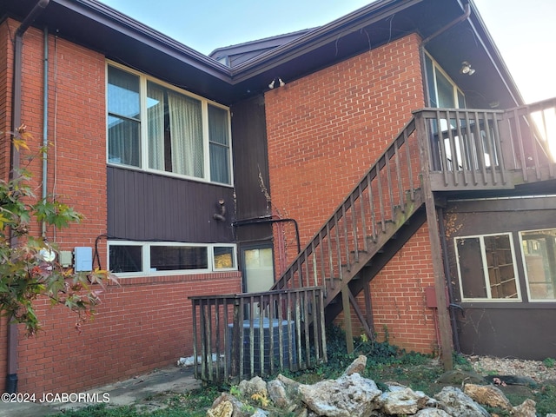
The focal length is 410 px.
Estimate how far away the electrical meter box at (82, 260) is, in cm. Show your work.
Opposite edges: (83, 246), (83, 272)
True span ≈ 36.1 cm
Apparent span = 272 - 246 = 26 px
Distance from the camera = focal length · true span / apparent span = 410 · 36.1 / 26 = 569.3 cm
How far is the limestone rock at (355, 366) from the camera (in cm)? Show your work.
Opposite edges: (365, 355), (347, 375)
True span ≈ 31.7 cm
Apparent span = √((365 - 347)² + (375 - 355)²) = 27 px
Distance from the camera = focal length · true span / apparent span = 410 · 31.7 / 27 = 481.4 cm
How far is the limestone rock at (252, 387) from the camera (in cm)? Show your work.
Opposite edges: (237, 386), (266, 386)
True span ≈ 28.9 cm
Apparent span = 266 - 237 = 29 px
Distance from the camera = focal length · true span / apparent span = 410 · 28.9 / 29 = 408.6 cm
